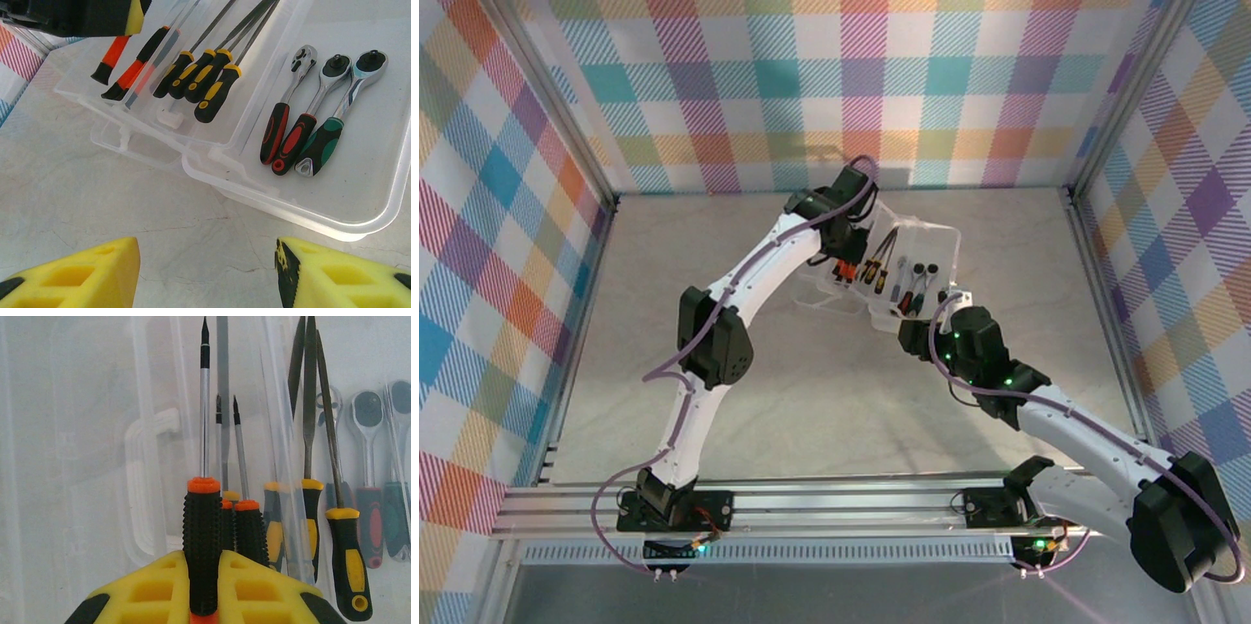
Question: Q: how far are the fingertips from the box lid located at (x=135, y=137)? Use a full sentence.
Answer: The Euclidean distance from the gripper fingertips to the box lid located at (x=135, y=137) is 30.2 cm.

